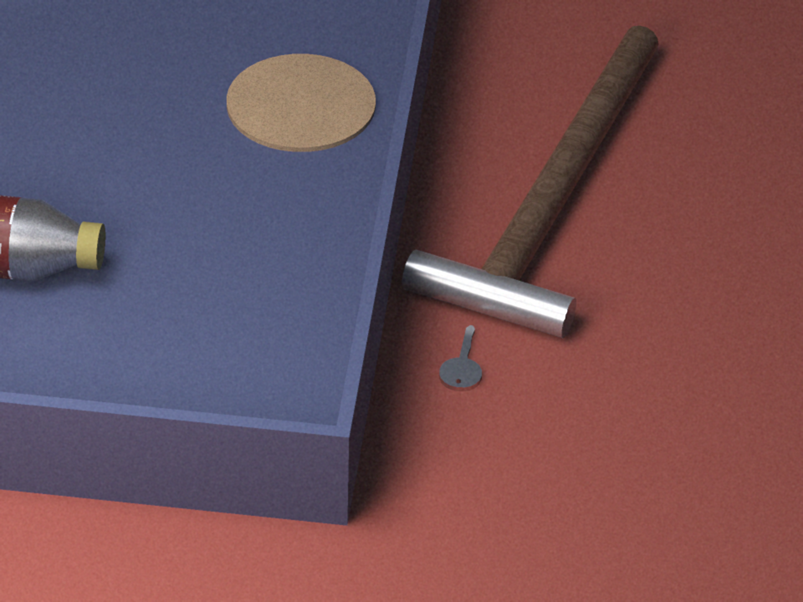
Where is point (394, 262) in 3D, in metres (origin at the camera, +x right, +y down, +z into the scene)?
(-0.005, -0.025, 1.862)

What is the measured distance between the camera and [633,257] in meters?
1.873

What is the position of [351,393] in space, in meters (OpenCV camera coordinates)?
(-0.029, 0.054, 1.667)

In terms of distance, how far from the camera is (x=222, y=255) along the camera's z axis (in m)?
1.860

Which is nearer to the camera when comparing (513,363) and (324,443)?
(324,443)

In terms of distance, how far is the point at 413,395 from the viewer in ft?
5.818

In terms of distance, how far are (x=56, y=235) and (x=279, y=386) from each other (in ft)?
0.577

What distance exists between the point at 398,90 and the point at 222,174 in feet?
0.497

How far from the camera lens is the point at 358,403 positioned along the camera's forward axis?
168.3cm

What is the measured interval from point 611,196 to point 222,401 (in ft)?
1.070

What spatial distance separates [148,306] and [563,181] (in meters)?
0.291

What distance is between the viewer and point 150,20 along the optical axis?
204.3cm

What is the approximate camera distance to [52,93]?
1979 mm

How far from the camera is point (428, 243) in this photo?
187.8 cm

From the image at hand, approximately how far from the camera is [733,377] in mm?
1792

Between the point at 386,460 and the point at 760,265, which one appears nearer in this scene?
the point at 386,460

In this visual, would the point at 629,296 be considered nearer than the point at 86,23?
Yes
